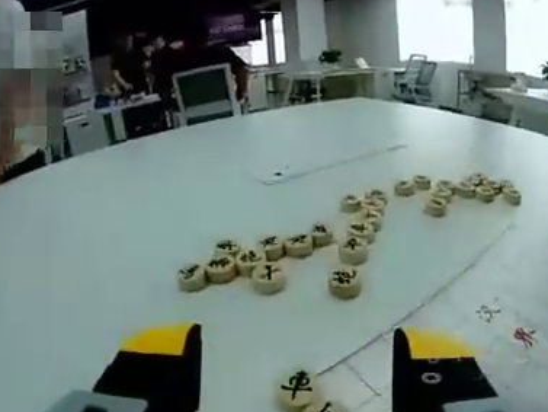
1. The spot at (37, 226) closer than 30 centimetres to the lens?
no
